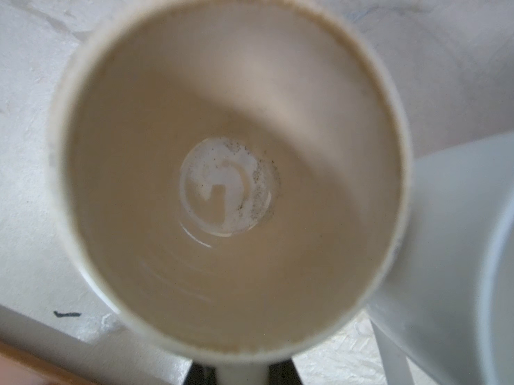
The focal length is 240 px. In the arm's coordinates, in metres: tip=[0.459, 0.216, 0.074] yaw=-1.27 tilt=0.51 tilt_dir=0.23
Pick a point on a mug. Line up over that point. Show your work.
Mug: pixel (472, 302)
Spot straight below the gripper: (238, 339)
Offset right in the image ≈ 0.045 m
Offset up in the image ≈ 0.030 m
Image right, in the arm's axes = (cos(yaw), sin(yaw)) = (cos(-1.27), sin(-1.27)) = (0.296, -0.955)
Image up, in the arm's axes = (-sin(yaw), cos(yaw)) = (0.955, 0.296)
Move = offset right × image right + offset up × image up = 0.045 × (0.296, -0.955) + 0.030 × (0.955, 0.296) = (0.042, -0.034) m
New position = tip + move = (0.459, 0.216) + (0.042, -0.034) = (0.501, 0.182) m
Distance to move = √(0.042² + (-0.034)²) = 0.054 m
Lined up to begin with (within 0.02 m)? 0.054 ≥ 0.02, so no
